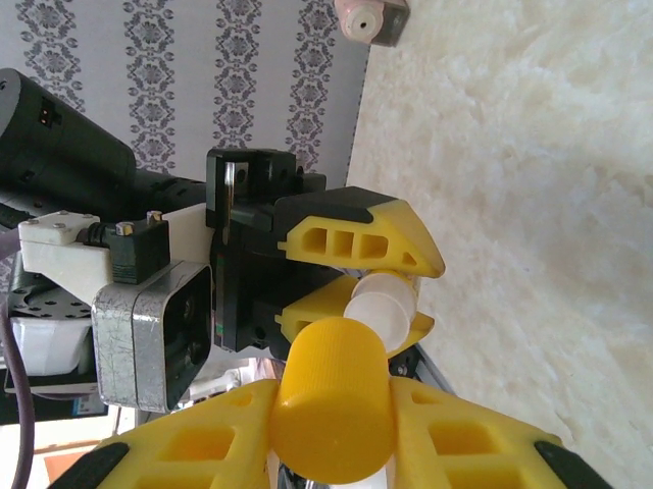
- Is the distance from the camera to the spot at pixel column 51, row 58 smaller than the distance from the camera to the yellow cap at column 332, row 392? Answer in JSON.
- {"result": false}
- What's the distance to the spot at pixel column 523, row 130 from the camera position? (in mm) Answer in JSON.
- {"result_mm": 358}
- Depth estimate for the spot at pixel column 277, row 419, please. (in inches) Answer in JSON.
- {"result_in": 3.0}
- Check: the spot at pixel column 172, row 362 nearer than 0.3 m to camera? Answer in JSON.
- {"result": true}
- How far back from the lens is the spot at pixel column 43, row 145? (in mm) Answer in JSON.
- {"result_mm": 163}
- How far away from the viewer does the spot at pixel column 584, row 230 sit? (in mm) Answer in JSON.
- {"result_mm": 305}
